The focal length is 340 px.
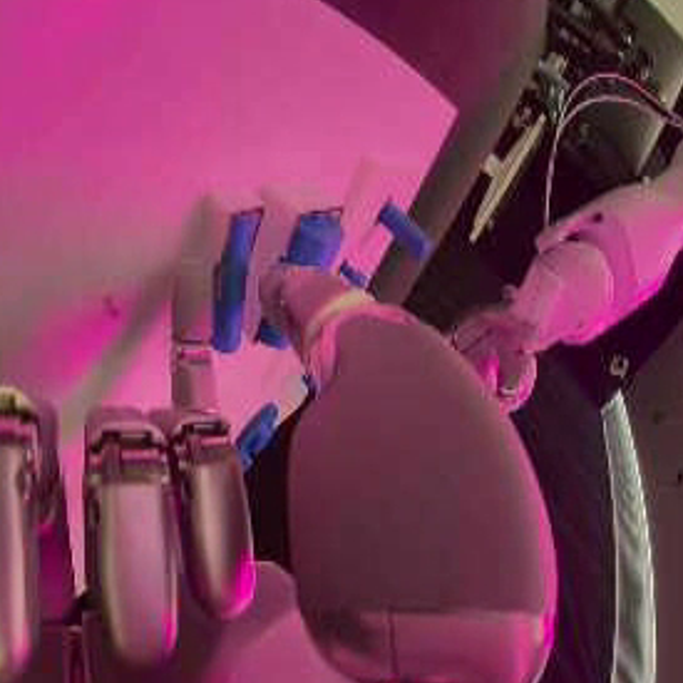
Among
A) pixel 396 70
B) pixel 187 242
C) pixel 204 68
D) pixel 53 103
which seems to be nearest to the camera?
pixel 53 103

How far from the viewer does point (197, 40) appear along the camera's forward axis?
0.249ft

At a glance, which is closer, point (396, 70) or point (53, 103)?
point (53, 103)

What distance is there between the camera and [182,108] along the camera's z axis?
0.278ft

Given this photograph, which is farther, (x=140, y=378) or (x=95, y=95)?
(x=140, y=378)

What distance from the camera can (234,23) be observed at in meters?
0.082

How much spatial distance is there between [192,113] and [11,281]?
0.069 m

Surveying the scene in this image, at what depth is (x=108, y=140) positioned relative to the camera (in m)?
0.070

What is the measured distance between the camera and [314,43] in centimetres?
11.4

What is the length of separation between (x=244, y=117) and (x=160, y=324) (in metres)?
0.078

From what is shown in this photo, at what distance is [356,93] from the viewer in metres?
0.155

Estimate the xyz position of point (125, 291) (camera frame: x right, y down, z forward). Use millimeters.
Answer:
(-77, -16, 103)

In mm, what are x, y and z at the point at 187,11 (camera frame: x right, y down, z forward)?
(-36, -74, 68)

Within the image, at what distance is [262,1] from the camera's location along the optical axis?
8.5cm

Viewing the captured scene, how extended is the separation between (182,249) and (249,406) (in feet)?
0.646

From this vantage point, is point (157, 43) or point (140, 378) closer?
point (157, 43)

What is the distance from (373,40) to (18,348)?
183 millimetres

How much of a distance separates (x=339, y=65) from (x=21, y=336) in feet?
0.501

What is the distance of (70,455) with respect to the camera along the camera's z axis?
11.7 cm

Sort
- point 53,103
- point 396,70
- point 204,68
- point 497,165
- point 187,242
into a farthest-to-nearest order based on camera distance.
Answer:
point 497,165 > point 396,70 > point 187,242 > point 204,68 > point 53,103

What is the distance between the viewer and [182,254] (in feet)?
0.394

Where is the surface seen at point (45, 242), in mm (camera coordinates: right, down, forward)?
(-80, -25, 67)

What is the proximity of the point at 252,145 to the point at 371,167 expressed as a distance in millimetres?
113
